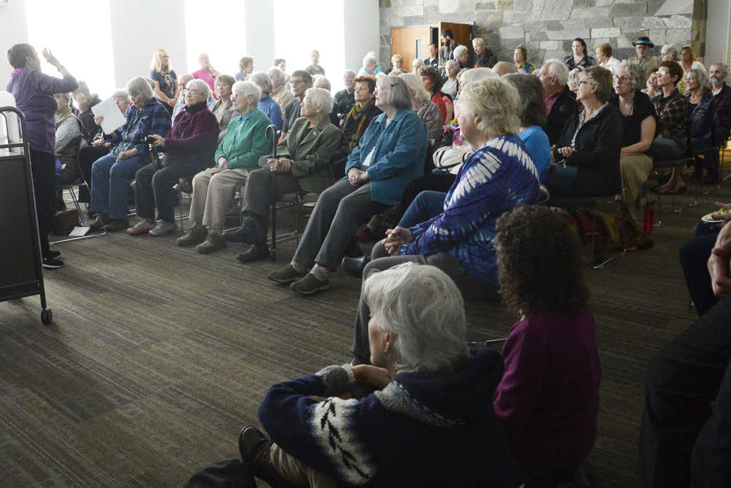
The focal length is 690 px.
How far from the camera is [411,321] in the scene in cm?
143

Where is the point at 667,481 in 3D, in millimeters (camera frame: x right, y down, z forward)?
(703, 553, 1601)

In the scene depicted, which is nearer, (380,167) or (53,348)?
(53,348)

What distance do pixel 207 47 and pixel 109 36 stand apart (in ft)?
6.03

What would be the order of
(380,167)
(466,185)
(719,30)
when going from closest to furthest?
(466,185) → (380,167) → (719,30)

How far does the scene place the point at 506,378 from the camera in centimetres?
171

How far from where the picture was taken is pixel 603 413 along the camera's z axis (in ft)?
8.21

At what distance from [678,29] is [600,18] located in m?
1.29

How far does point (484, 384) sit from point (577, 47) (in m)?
9.93

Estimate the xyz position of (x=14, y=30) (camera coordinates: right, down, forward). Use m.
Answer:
(-4.43, -2.69, 8.69)

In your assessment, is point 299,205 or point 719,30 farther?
point 719,30

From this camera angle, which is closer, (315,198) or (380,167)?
(380,167)

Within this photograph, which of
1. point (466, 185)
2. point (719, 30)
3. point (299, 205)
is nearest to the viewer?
point (466, 185)

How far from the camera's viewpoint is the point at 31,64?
4.83m

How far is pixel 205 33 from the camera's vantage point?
11.2 metres

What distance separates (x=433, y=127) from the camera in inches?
200

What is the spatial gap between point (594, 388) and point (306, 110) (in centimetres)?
352

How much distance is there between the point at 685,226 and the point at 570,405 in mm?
4331

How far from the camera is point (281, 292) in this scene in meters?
4.07

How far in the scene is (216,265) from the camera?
471 centimetres

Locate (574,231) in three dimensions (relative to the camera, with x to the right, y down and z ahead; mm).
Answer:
(576, -34, 1898)

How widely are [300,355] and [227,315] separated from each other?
742mm

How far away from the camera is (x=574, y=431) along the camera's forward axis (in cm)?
175
